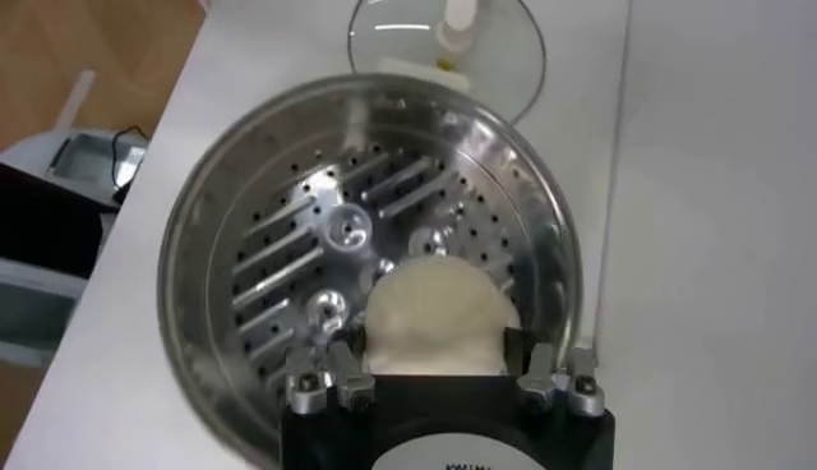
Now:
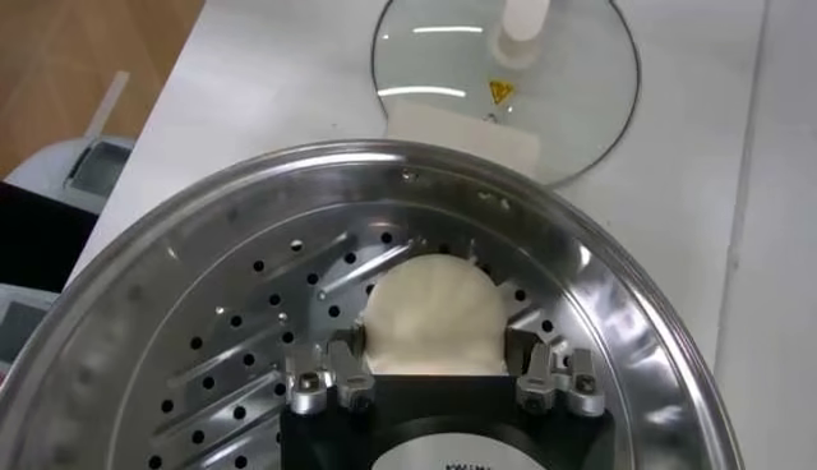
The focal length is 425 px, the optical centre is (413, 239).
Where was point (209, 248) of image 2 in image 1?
[265, 151]
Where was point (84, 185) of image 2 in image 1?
[66, 173]
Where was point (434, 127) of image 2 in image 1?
[405, 71]
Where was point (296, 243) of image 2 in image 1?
[317, 152]
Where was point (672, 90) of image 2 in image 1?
[568, 65]
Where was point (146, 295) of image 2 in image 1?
[232, 175]
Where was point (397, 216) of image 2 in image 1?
[383, 133]
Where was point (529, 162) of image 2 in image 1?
[462, 91]
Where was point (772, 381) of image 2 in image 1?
[640, 260]
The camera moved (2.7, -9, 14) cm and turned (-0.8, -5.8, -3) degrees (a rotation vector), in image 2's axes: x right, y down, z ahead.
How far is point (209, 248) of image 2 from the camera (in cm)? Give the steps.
Same point in image 1: (265, 151)
Lens distortion: small
Without the rotation = (265, 151) rotated by (0.8, 5.8, 3) degrees = (316, 141)
Parallax in x = 316 - 209 = 107 px
Pixels from centre = 316 - 413 = -97 px
Depth = (focal length * move right - pixels from centre * move ahead) / parallax = (425 * 2.7 - (-97) * 14) / 107 = (1147.5 - (-1358)) / 107 = 2505.5 / 107 = 23.4 cm
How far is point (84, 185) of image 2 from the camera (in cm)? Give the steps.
Same point in image 1: (66, 173)
Lens distortion: small
Without the rotation = (66, 173) rotated by (0.8, 5.8, 3) degrees = (135, 156)
Parallax in x = 135 - 84 = 51 px
Pixels from centre = 135 - 413 = -278 px
Depth = (focal length * move right - pixels from centre * move ahead) / parallax = (425 * 2.7 - (-278) * 14) / 51 = (1147.5 - (-3892)) / 51 = 5039.5 / 51 = 98.8 cm
